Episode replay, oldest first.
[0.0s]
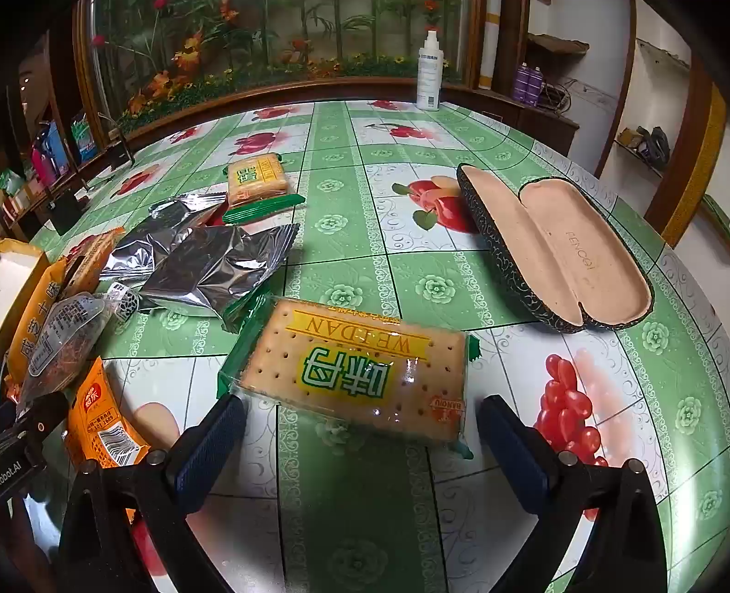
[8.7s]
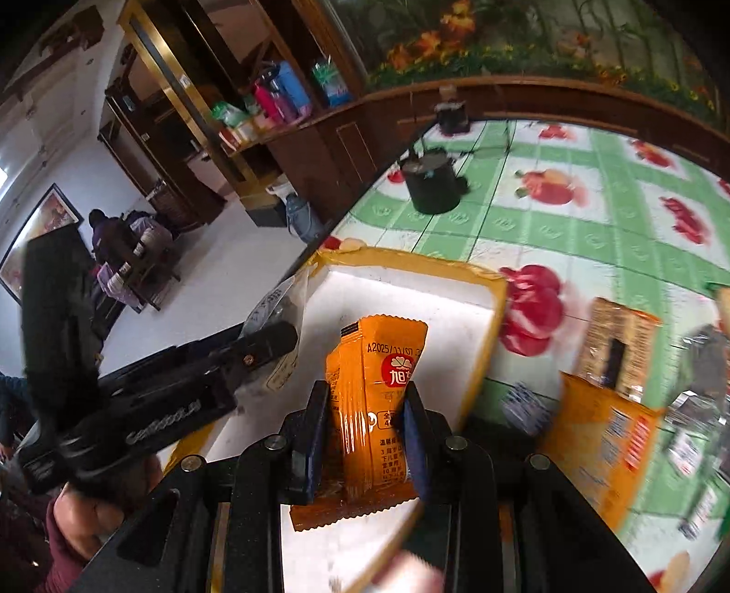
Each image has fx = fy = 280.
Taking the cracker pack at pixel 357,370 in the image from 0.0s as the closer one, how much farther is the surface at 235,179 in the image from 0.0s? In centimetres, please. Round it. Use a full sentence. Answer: Depth-wise, the surface at 235,179 in the image from 0.0s exceeds the cracker pack at pixel 357,370 in the image from 0.0s by 10 cm.
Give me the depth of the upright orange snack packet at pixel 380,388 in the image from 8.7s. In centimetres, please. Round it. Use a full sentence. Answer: Measured from the camera, the upright orange snack packet at pixel 380,388 in the image from 8.7s is 10 cm away.
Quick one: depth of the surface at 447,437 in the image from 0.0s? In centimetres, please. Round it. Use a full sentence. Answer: The surface at 447,437 in the image from 0.0s lies at roughly 9 cm from the camera.
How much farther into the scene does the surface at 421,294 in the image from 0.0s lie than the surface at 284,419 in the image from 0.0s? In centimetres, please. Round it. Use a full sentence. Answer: Relative to the surface at 284,419 in the image from 0.0s, the surface at 421,294 in the image from 0.0s is further back by 4 cm.
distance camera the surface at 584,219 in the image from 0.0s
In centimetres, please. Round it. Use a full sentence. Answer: The surface at 584,219 in the image from 0.0s has a depth from the camera of 18 cm.
